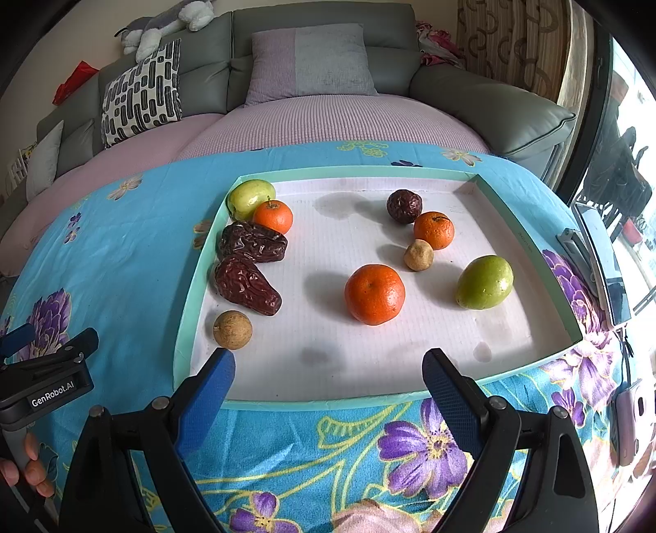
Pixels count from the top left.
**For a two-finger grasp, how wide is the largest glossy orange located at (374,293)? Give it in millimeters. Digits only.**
38

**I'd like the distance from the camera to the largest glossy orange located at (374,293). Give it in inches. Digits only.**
5.8

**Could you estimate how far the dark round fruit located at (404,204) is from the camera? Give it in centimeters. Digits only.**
21.2

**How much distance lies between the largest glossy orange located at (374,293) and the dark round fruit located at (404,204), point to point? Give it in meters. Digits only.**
0.108

